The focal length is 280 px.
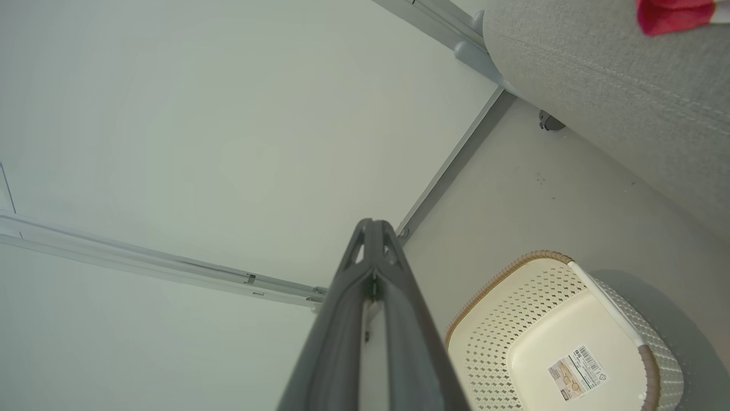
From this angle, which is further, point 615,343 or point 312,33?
point 312,33

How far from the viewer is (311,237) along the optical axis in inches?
38.70

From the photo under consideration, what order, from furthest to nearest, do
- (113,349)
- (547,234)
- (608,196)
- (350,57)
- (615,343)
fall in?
1. (113,349)
2. (350,57)
3. (547,234)
4. (608,196)
5. (615,343)

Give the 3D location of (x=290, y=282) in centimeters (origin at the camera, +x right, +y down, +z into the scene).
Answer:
(-28.9, 31.0, 111.2)

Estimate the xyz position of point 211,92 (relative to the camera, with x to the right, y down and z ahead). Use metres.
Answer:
(-0.372, -0.275, 0.680)

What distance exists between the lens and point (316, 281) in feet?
3.691

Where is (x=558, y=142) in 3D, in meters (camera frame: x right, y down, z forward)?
(0.426, -0.134, 0.599)

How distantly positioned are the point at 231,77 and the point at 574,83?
0.683 metres

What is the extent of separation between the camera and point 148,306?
846 mm

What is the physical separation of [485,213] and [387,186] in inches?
11.62

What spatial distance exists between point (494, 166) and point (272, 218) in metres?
0.693

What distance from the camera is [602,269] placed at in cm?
45.2

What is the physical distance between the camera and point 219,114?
2.332 feet

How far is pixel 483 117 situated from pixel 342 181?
17.25 inches

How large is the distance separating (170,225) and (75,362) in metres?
0.472

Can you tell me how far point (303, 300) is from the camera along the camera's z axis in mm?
1043

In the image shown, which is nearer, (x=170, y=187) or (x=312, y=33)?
(x=312, y=33)

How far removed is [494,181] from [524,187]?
9.7 centimetres

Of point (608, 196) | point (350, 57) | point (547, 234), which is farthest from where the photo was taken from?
point (350, 57)

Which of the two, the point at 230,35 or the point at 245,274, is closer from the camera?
the point at 230,35

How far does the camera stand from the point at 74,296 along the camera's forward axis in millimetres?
845

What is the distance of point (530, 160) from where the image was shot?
25.89 inches

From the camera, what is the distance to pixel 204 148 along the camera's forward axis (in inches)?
29.96
